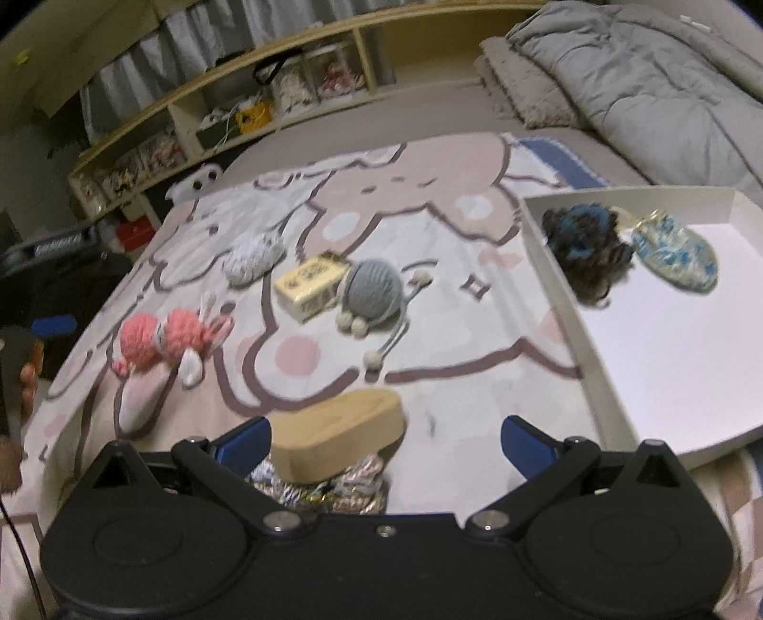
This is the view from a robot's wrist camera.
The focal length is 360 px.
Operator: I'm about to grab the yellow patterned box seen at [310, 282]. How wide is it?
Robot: I'd estimate 6.9 cm.
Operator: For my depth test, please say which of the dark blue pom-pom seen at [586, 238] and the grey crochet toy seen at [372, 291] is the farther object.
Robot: I think the grey crochet toy.
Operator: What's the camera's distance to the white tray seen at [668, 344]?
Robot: It's about 20.1 cm away.
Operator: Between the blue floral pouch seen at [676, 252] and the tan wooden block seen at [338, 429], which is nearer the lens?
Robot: The tan wooden block.
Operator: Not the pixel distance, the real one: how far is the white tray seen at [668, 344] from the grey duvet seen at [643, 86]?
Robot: Around 53.1 cm, point to point.
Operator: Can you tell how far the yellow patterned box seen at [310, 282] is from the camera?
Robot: The yellow patterned box seen at [310, 282] sits about 31.0 cm away.
